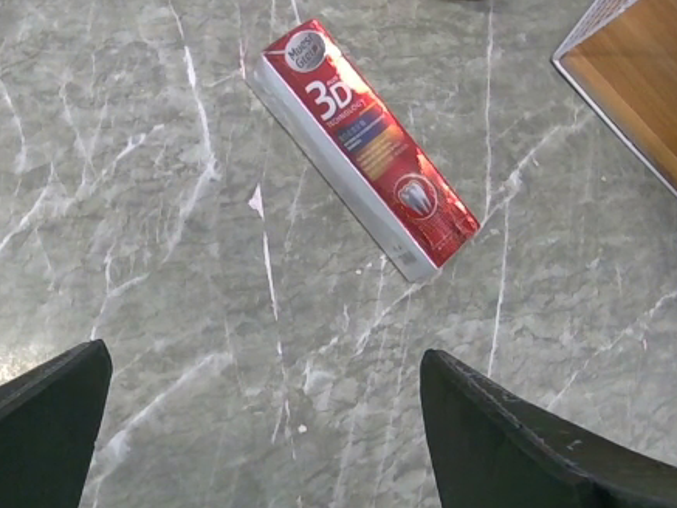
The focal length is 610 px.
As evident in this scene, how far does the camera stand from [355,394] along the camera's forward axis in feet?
1.403

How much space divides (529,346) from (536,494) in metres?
0.438

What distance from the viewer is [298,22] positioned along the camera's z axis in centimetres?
48.6

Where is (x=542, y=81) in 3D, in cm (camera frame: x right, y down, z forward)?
(18.5, -15.7, 57.9)

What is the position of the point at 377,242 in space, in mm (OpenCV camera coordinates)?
(28, -8, 464)

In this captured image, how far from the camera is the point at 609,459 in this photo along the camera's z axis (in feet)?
0.273

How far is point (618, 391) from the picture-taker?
1.725 ft

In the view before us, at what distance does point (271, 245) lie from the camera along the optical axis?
430 millimetres

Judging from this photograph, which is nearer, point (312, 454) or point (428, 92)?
point (312, 454)

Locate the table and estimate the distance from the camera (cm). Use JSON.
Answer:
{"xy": [265, 360], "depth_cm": 40.7}

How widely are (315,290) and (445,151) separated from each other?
0.170 m

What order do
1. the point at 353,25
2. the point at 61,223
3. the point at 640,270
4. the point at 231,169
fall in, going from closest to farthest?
the point at 61,223, the point at 231,169, the point at 353,25, the point at 640,270

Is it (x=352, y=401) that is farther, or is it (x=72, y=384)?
(x=352, y=401)

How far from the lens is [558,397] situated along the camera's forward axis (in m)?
0.499

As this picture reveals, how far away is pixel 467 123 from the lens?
1.738ft

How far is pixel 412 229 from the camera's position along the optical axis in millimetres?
432

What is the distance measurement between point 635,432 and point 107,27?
52.6 cm

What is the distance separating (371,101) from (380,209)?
8.1 cm
